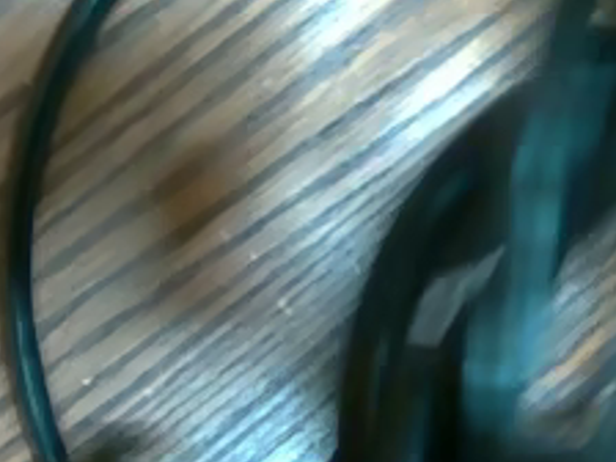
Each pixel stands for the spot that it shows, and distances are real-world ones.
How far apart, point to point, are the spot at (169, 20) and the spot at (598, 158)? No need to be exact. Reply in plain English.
Roughly 7 centimetres in a straight line.
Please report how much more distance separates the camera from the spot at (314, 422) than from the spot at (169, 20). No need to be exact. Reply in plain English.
That's about 2 centimetres.
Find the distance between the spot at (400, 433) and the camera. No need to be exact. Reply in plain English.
Approximately 15 centimetres.
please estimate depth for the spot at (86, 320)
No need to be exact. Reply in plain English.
Estimated at 14 centimetres.
